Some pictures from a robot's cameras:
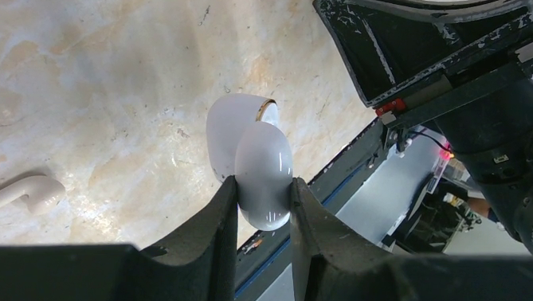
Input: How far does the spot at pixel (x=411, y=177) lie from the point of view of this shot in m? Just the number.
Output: 0.774
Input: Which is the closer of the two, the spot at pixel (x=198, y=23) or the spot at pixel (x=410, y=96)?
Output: spot at pixel (x=198, y=23)
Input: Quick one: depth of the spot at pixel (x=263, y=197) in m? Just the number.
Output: 0.134
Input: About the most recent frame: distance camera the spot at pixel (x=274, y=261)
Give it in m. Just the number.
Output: 0.403
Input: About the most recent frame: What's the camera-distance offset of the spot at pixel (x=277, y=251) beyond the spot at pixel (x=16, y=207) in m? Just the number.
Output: 0.251
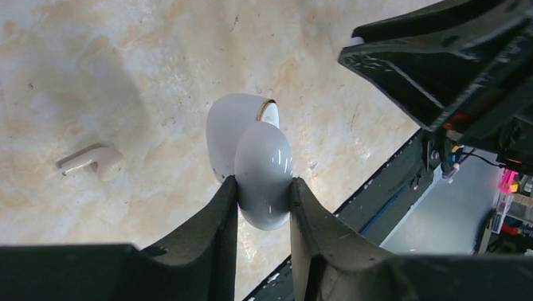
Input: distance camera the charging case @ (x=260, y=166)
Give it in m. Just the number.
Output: 0.128
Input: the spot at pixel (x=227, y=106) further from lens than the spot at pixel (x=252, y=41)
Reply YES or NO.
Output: NO
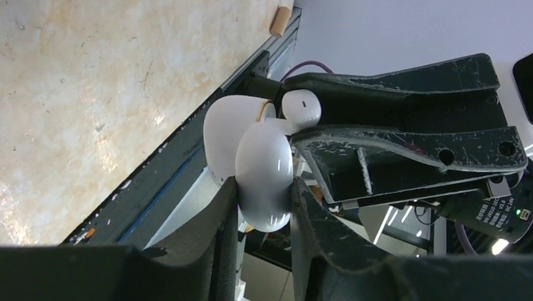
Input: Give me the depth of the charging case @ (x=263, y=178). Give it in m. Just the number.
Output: 0.130
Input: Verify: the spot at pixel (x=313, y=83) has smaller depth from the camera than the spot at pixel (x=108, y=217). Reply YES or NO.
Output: YES
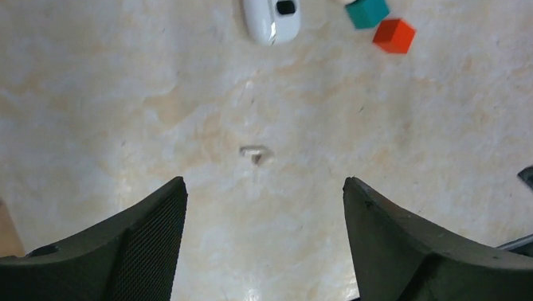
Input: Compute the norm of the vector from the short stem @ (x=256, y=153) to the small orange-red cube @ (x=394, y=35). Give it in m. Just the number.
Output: 0.169
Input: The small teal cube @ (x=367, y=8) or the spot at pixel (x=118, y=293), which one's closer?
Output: spot at pixel (x=118, y=293)
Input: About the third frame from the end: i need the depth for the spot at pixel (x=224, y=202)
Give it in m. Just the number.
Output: 0.113
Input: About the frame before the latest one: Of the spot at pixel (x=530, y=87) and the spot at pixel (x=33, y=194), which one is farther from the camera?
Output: spot at pixel (x=33, y=194)
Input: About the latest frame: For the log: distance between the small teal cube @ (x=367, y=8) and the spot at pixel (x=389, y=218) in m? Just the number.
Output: 0.250
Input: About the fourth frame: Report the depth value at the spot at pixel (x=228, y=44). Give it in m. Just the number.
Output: 0.277
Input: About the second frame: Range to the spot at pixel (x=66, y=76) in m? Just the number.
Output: 0.167
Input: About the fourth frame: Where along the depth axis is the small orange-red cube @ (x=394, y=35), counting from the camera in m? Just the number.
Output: 0.316
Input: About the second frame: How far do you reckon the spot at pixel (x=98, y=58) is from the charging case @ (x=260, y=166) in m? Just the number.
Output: 0.109
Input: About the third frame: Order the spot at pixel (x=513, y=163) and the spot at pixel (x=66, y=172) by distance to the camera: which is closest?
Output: spot at pixel (x=513, y=163)
